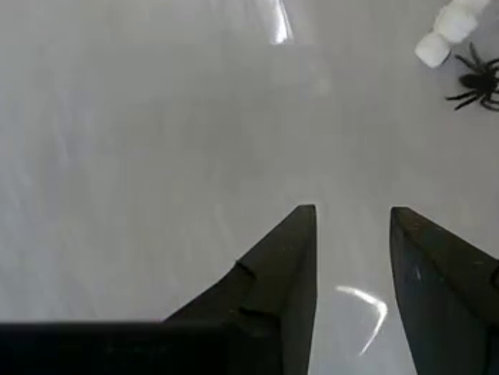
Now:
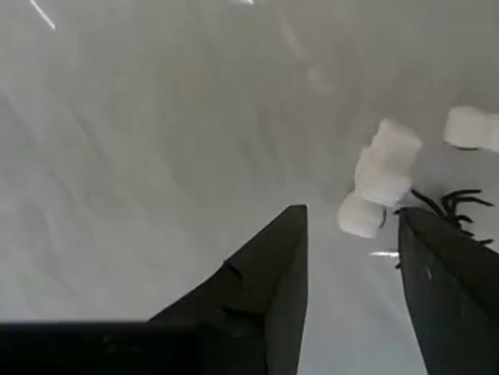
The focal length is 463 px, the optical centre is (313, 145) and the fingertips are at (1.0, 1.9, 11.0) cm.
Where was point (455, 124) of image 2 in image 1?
out of view
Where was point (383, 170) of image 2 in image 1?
[459, 13]
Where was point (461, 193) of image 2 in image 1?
out of view
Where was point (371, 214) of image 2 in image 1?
[442, 46]
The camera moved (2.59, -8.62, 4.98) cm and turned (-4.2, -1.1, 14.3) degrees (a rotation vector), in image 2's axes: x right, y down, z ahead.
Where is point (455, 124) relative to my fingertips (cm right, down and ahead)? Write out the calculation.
Same point in image 1: out of view, so can't triangulate
Depth ≈ 13.6 cm
Right of the camera = (x − centre x) × depth ÷ focal length = (455 − 313) × 13.6 ÷ 463 = 4.2 cm
Down from the camera = (y − centre y) × depth ÷ focal length = (124 − 145) × 13.6 ÷ 463 = -0.6 cm
Offset = (right, down, depth) − fingertips = (4.2, -0.6, 13.6) − (1.0, 1.9, 11.0) = (3.2, -2.5, 2.6) cm
Between the fingers? no
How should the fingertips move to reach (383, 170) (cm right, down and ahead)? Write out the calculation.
Same point in image 1: (459, 13)
Lens distortion: small
Corrected for the turn = (459, 13) rotated by (4.2, 1.1, -14.3) degrees = (430, -60)
Disparity in y = -60 − 170 = -230 px
Pixels from centre = -60 − 145 = -205 px
Depth = (focal length × move down − pixels from centre × move ahead) ÷ disparity = (463 × (-8.62) − (-205) × 4.98) ÷ (-230) = (-3991.06 − (-1020.9)) ÷ (-230) = -2970.16 ÷ (-230) = 12.9 cm
Right of the camera = (x − centre x) × depth ÷ focal length = (383 − 313) × 12.9 ÷ 463 = 2.0 cm
Down from the camera = (y − centre y) × depth ÷ focal length = (170 − 145) × 12.9 ÷ 463 = 0.7 cm
Offset = (right, down, depth) − fingertips = (2.0, 0.7, 12.9) − (1.0, 1.9, 11.0) = (1.0, -1.2, 1.9) cm
Between the fingers? no
